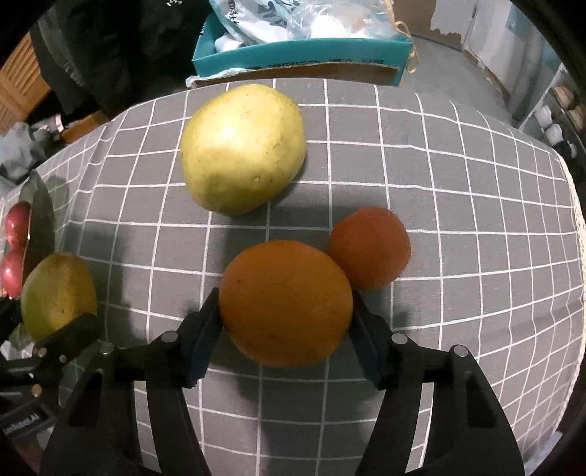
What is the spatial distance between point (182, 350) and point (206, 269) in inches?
3.02

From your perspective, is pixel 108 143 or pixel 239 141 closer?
pixel 239 141

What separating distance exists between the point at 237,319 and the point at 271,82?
0.17 meters

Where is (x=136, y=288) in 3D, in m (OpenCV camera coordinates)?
(-0.107, 0.037, 0.136)

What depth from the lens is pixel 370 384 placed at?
11.3 centimetres

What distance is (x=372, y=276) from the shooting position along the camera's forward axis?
100mm

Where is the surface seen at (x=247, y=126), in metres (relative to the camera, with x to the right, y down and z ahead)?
(-0.017, -0.051, 0.095)

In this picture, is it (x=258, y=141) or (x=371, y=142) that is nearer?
(x=258, y=141)

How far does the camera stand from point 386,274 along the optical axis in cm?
9.9

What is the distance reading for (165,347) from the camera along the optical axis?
66 millimetres

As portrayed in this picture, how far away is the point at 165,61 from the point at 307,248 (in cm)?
61.4

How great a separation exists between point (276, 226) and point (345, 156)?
0.07 meters

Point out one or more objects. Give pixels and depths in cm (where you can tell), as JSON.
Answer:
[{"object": "large orange", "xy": [285, 300], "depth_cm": 8.2}, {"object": "mango", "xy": [54, 289]}, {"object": "big yellow round fruit", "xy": [243, 149], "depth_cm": 9.7}]

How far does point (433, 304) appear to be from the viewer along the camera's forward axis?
12.2 centimetres

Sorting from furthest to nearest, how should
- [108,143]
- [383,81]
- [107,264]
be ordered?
[383,81] > [108,143] > [107,264]

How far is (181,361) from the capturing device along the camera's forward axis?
65 millimetres

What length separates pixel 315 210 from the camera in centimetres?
14.6

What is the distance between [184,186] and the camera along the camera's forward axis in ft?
0.51
